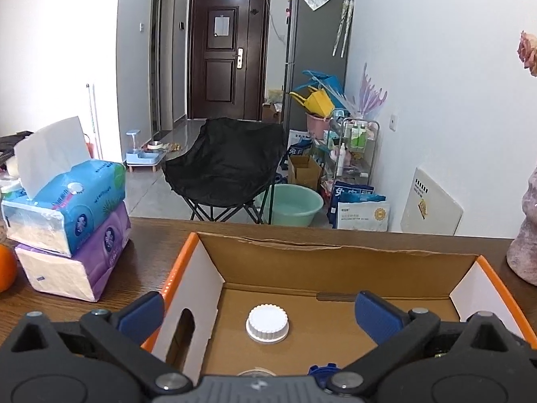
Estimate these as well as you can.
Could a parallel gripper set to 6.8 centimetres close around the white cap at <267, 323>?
yes
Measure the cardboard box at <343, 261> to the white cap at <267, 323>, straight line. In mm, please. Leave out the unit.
100
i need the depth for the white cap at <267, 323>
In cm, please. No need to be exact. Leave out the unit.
27
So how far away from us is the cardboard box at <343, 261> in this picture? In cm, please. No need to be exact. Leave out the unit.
30
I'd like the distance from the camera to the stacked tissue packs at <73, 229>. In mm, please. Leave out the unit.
249
